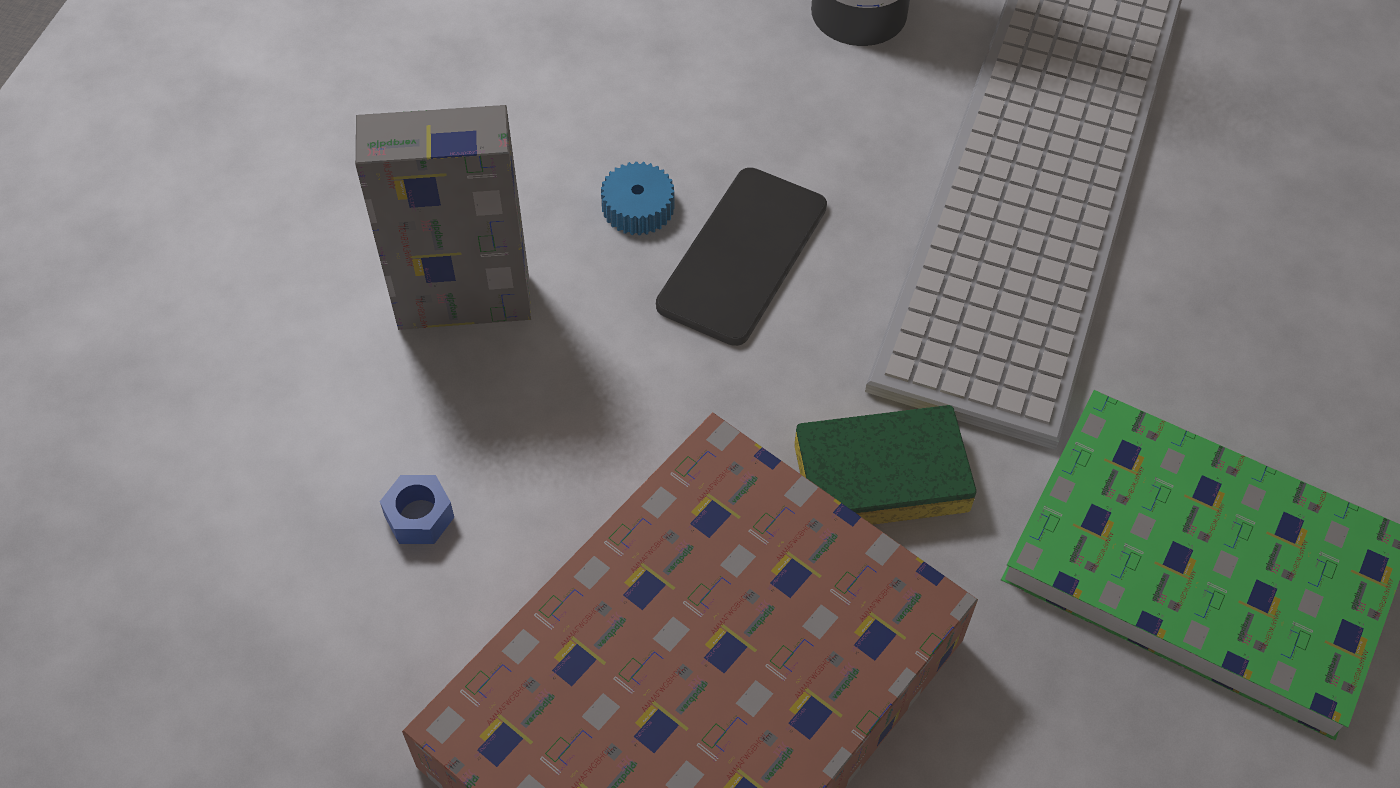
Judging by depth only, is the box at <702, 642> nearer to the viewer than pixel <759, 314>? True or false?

true

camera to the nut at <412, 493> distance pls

Close to 39.8 inches.

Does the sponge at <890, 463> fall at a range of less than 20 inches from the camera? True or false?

false

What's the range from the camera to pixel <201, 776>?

Close to 36.3 inches.

